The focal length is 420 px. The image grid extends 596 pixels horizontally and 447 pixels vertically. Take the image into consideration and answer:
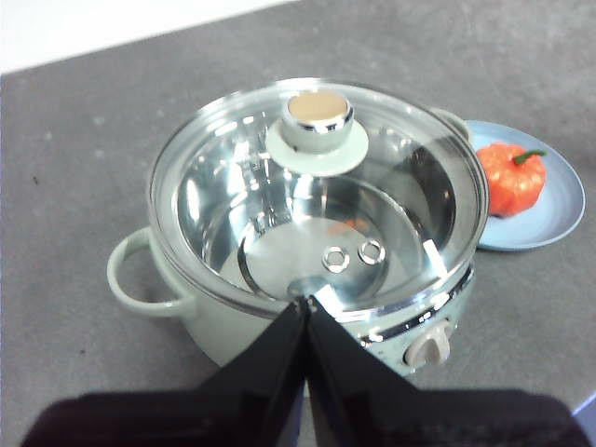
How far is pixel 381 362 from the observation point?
3.52 inches

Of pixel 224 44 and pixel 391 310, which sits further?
pixel 224 44

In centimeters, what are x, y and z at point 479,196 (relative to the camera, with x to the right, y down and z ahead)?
(12.2, -2.0, 29.8)

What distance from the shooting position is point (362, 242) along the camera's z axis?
1.366 feet

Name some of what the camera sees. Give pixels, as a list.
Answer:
- lid [317, 196]

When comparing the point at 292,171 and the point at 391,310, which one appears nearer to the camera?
the point at 391,310

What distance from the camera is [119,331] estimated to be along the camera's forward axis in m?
0.381

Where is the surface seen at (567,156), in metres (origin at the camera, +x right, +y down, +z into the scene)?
(0.329, -0.084, 0.533)

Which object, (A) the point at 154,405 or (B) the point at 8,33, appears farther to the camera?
(B) the point at 8,33

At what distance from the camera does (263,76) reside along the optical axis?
0.652 m

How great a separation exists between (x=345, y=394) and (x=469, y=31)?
2.689ft

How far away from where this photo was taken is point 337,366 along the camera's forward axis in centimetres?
8.7

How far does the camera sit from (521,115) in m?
0.588

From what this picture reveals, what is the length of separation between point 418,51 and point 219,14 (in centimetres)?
37.4

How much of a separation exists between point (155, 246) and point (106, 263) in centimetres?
17.6

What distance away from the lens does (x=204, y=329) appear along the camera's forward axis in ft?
0.929

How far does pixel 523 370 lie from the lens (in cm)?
35.7

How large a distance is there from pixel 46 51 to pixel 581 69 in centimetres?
84.8
